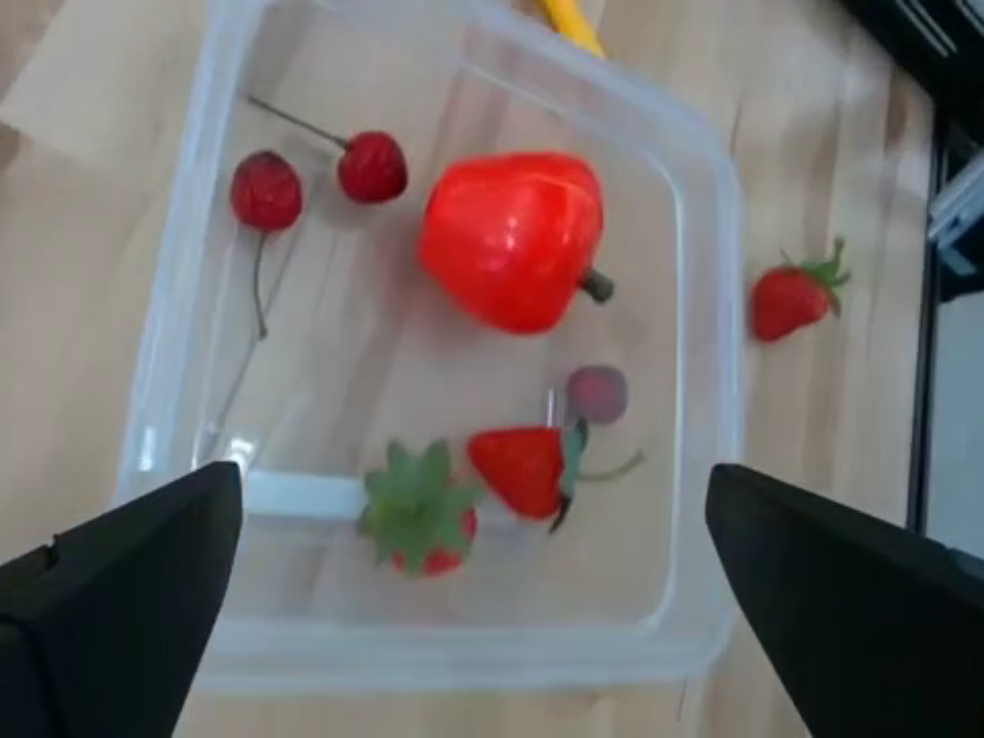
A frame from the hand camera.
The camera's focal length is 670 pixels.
> For the strawberry located at (796, 288) and the red toy fruit located at (515, 212), whose distance to the camera is larger?
The more distant is the strawberry.
> Looking at the red toy fruit located at (515, 212), how wide is it?
The red toy fruit located at (515, 212): about 0.055 meters.
> From the red toy fruit located at (515, 212), how far is the strawberry located at (796, 288)?
Just about 0.177 meters.
